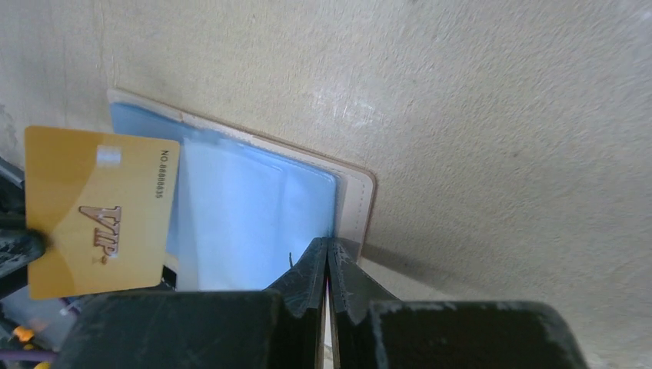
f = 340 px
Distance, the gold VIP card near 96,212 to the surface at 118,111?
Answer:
My estimate is 2.7 inches.
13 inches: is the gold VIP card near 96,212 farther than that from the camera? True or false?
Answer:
false
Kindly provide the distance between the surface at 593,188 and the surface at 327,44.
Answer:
approx 3.8 inches
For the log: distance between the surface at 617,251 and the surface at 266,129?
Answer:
Estimated: 5.2 inches.
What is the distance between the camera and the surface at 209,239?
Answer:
7.5 inches or so.
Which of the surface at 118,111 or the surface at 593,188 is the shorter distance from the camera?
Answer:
The surface at 593,188, by the look of it.
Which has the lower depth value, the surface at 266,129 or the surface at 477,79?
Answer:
Should be the surface at 477,79.
